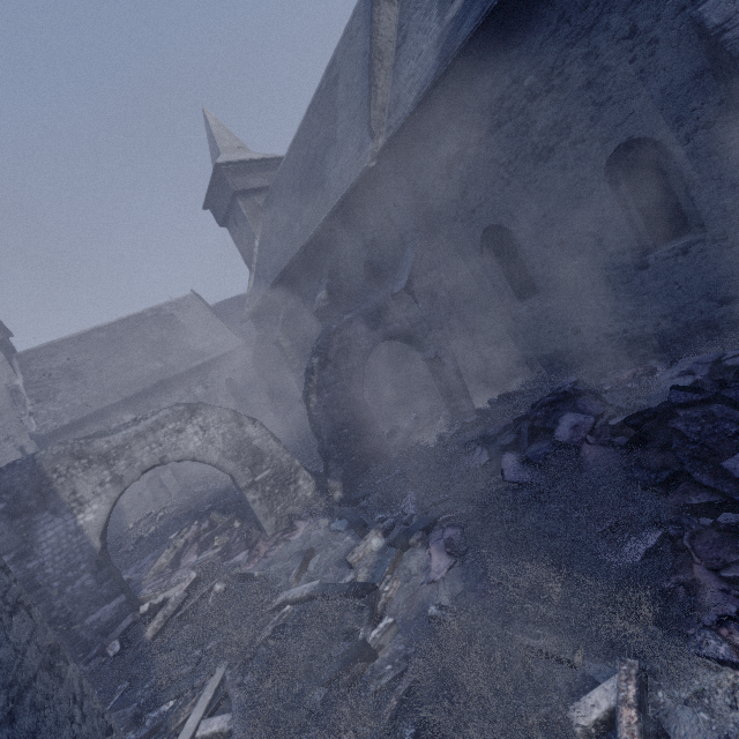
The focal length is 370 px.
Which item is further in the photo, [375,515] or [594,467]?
[375,515]

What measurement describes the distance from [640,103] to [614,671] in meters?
7.71

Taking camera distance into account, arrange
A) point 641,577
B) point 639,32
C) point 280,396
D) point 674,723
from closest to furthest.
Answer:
point 674,723 < point 641,577 < point 639,32 < point 280,396

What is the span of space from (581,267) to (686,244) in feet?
5.53

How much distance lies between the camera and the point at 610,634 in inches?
113

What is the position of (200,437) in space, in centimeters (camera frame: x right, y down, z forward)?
(-396, 158, 865)

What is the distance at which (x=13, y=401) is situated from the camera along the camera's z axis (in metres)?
22.8

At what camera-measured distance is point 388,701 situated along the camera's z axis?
11.1ft

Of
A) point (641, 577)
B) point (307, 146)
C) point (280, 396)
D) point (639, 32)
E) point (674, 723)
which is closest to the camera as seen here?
point (674, 723)

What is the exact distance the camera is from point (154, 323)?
2819cm

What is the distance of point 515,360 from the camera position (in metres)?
9.80

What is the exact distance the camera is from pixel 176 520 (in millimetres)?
15156

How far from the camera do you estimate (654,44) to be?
5.56 meters

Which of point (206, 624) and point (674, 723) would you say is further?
point (206, 624)

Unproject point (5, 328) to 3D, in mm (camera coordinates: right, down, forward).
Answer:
(-24618, -2770, 24969)

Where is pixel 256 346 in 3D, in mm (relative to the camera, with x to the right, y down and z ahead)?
(-6251, -1250, 20516)

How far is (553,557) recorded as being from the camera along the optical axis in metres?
3.88

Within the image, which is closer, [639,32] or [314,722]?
[314,722]

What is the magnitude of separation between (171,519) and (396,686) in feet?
47.8

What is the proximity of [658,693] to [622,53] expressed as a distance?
8.22m

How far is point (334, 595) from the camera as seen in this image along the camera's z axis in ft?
17.0

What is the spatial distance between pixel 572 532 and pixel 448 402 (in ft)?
18.8

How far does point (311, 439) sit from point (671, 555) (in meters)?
14.5
